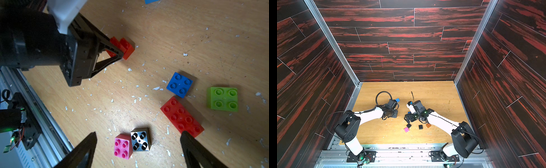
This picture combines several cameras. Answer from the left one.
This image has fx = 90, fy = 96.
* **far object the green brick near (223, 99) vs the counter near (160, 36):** The counter
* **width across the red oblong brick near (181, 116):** 0.031 m
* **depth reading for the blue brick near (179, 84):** 0.159 m
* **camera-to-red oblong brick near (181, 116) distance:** 0.152 m
